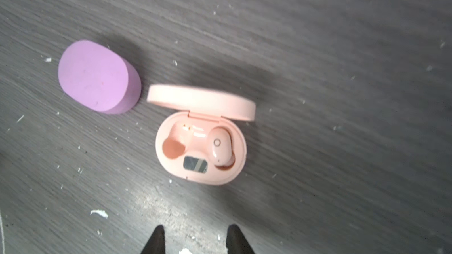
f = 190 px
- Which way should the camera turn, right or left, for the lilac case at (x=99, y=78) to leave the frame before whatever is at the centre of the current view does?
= right
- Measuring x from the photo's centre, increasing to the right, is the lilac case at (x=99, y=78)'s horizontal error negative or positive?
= negative
